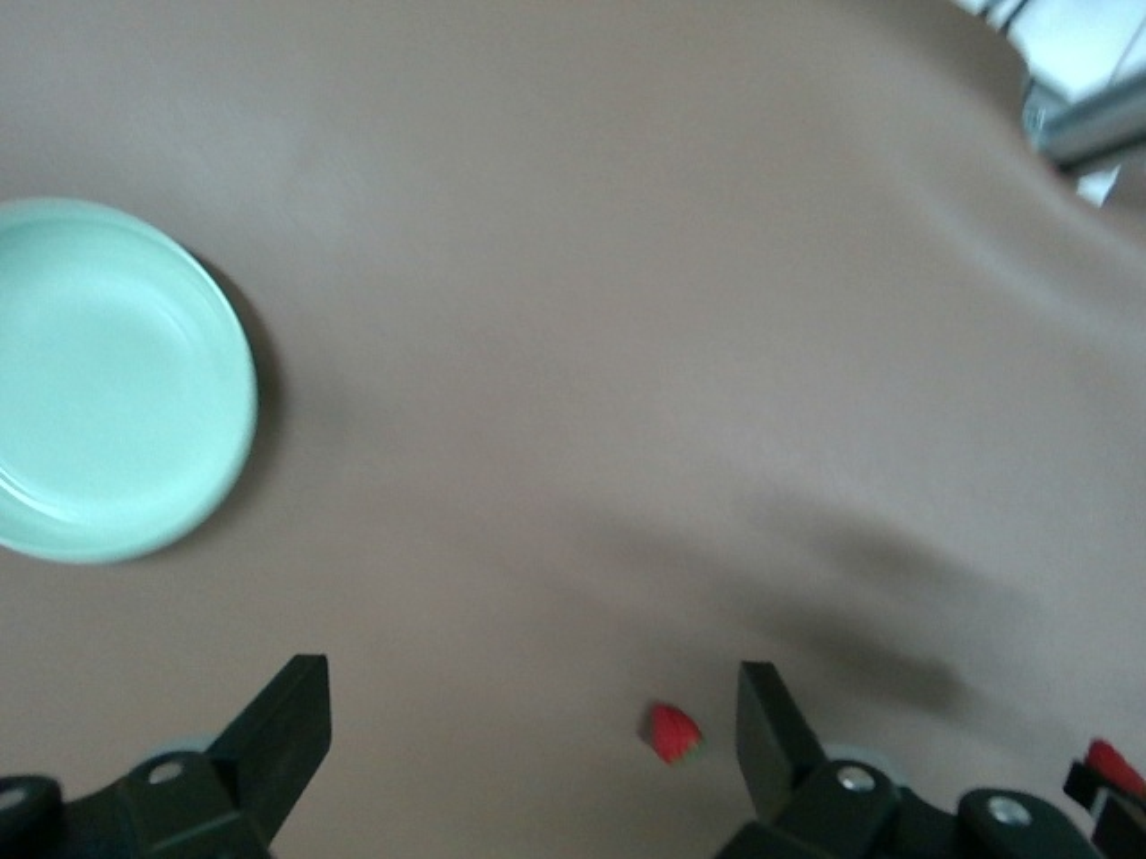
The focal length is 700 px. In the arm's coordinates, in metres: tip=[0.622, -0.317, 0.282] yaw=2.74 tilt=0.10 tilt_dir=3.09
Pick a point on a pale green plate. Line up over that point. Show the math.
Pale green plate: at (126, 357)
Spot straight below the gripper: (521, 514)
Error right in the image ≈ -0.230 m
Error up in the image ≈ 0.101 m
Image right, in the arm's axes = (cos(yaw), sin(yaw)) = (cos(2.74), sin(2.74)) = (-0.920, 0.391)
Image up, in the arm's axes = (-sin(yaw), cos(yaw)) = (-0.391, -0.920)
Move = error right × image right + error up × image up = -0.230 × (-0.920, 0.391) + 0.101 × (-0.391, -0.920) = (0.172, -0.183) m
Target = tip + move = (0.622, -0.317) + (0.172, -0.183) = (0.794, -0.500) m
Distance to move = √(0.172² + (-0.183)²) = 0.251 m
Lined up already (within 0.02 m)? 0.251 ≥ 0.02, so no
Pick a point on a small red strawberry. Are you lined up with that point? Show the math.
Small red strawberry: at (674, 734)
Spot straight below the gripper: (521, 514)
Error right in the image ≈ 0.092 m
Error up in the image ≈ -0.140 m
Image right, in the arm's axes = (cos(yaw), sin(yaw)) = (cos(2.74), sin(2.74)) = (-0.920, 0.391)
Image up, in the arm's axes = (-sin(yaw), cos(yaw)) = (-0.391, -0.920)
Move = error right × image right + error up × image up = 0.092 × (-0.920, 0.391) + (-0.140) × (-0.391, -0.920) = (-0.030, 0.165) m
Target = tip + move = (0.622, -0.317) + (-0.030, 0.165) = (0.592, -0.152) m
Distance to move = √((-0.030)² + 0.165²) = 0.168 m
Lined up (within 0.02 m)? 0.168 ≥ 0.02, so no
